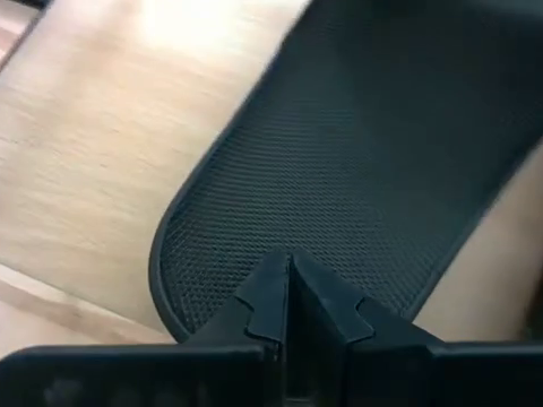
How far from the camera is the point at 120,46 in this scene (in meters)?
0.158

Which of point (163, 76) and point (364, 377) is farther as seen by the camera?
point (163, 76)

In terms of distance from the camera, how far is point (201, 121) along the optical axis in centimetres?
14.5

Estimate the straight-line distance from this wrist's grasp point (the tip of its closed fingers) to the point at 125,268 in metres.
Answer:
0.061

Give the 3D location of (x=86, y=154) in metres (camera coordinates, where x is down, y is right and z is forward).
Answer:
(-0.019, -0.071, 0.140)

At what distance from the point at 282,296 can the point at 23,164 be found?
12.0 centimetres

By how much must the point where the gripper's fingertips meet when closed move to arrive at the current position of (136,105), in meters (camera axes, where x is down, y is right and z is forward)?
(-0.058, -0.062, 0.038)

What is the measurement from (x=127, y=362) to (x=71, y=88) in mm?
149

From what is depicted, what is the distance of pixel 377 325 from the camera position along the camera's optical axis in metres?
0.063

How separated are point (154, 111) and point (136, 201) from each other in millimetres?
39

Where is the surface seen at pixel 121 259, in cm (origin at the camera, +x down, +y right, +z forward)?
(2.0, -5.3, 12.8)

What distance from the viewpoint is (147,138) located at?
143 mm

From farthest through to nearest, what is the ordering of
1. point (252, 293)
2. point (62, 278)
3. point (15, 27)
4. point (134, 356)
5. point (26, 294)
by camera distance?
point (15, 27) > point (26, 294) > point (62, 278) > point (252, 293) > point (134, 356)

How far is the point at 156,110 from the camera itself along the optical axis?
0.147 meters

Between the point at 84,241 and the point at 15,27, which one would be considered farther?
the point at 15,27

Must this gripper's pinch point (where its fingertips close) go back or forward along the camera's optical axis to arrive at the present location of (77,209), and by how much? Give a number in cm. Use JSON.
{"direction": "forward", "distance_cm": 2.3}

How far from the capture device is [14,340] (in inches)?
9.81

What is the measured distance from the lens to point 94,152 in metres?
0.140

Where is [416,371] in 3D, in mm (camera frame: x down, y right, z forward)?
(17, 15, 38)

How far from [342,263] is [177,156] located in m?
0.073

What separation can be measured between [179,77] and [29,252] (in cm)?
8.8

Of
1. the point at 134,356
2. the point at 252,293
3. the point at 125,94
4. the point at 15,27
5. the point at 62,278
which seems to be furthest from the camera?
the point at 15,27

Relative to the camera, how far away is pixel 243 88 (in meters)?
0.151

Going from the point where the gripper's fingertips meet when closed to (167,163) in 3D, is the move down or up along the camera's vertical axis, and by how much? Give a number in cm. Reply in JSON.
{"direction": "up", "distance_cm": 3.4}

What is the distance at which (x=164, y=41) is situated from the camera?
0.159 metres

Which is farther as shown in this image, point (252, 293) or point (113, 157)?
point (113, 157)

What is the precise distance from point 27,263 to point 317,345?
10.8 cm
